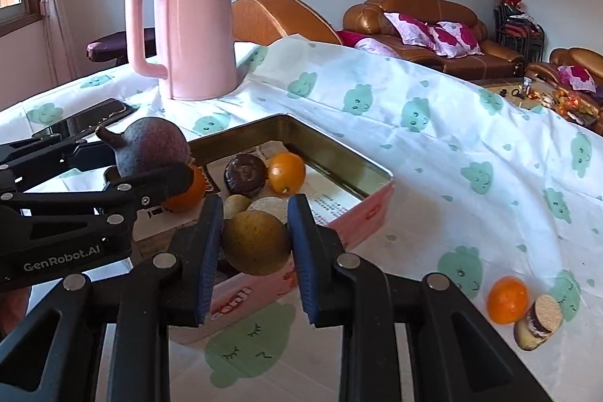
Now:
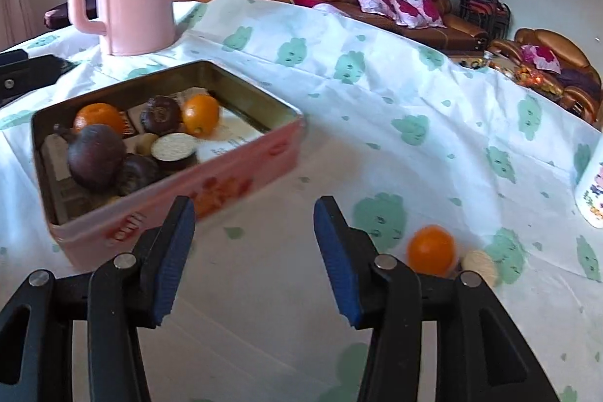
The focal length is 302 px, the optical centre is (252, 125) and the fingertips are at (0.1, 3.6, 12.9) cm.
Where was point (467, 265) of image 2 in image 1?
[537, 310]
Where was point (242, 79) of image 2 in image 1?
[321, 133]
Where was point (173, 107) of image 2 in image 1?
[258, 165]
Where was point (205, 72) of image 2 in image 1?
[283, 126]
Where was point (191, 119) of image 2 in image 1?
[278, 178]
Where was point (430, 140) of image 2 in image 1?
[495, 187]
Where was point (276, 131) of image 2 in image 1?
[373, 195]
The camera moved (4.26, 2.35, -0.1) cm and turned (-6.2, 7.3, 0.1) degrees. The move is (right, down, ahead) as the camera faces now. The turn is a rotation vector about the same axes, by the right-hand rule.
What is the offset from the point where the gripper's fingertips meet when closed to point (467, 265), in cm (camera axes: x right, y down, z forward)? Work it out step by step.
In image 1: (537, 310)
Lens distortion: too large to triangulate
Depth by eye ~ 13.5 cm
Right of the camera ~ 13.1 cm
Down from the camera ~ 8.6 cm
From the fingertips = (right, down, depth) - fingertips = (13.1, 8.6, 13.5) - (0.1, 3.6, 12.9) = (13.0, 5.0, 0.6) cm
Between the fingers? no
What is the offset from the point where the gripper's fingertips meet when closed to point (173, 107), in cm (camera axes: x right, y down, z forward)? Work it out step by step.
In image 1: (258, 165)
Lens distortion: small
Without the rotation = (258, 165) rotated by (6.2, -7.3, -0.1) degrees = (220, 132)
Shift in x = 220 - 173 = 47 px
Pixels from centre = 220 - 252 = -32 px
Depth = (focal length * move right - pixels from centre * move ahead) / shift = (302 * 4.26 - (-32) * (-0.1)) / 47 = (1286.52 - 3.2) / 47 = 1283.32 / 47 = 27.3 cm
Right of the camera ~ -7.4 cm
Down from the camera ~ -1.7 cm
From the fingertips = (right, down, depth) - fingertips = (-7.4, -1.7, 27.3) - (0.1, 3.6, 12.9) = (-7.5, -5.3, 14.4) cm
Between the fingers? no
